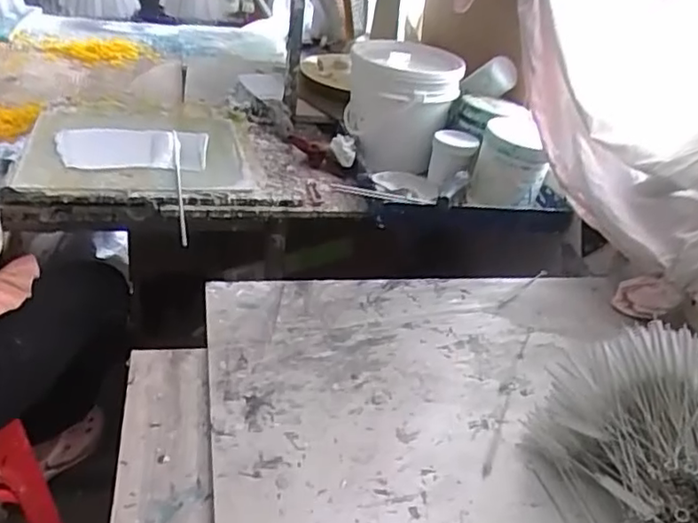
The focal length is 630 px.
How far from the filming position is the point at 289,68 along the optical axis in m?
1.185

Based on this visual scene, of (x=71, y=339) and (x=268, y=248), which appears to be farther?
(x=268, y=248)

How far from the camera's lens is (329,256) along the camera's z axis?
1162 millimetres

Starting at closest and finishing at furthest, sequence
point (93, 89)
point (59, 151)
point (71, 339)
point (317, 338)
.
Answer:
1. point (317, 338)
2. point (71, 339)
3. point (59, 151)
4. point (93, 89)

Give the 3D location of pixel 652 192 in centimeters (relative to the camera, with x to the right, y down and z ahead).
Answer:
(37.7, -8.5, 78.9)

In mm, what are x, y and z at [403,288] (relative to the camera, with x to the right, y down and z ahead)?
(67, 34, 781)

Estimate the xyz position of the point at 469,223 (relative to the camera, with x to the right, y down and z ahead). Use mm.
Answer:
(194, -60, 1020)

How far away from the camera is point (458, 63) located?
3.281 feet

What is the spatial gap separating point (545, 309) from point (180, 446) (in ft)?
1.484

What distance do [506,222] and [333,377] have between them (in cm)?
47.7

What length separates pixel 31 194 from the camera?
0.868 metres

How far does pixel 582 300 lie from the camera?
2.613ft

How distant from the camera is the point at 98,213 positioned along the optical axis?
2.974 feet

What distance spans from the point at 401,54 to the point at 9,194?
0.661 m

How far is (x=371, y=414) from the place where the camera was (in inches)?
23.84

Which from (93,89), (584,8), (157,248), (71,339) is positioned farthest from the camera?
(93,89)

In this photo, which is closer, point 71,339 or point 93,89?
point 71,339

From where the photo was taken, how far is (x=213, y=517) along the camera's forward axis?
0.501 meters

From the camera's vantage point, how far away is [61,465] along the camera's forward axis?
3.903 feet

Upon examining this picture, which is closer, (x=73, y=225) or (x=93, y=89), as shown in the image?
(x=73, y=225)

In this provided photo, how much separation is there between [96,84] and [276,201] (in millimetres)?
588

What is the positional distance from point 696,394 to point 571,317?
8.68 inches

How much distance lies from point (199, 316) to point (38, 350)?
0.472 meters
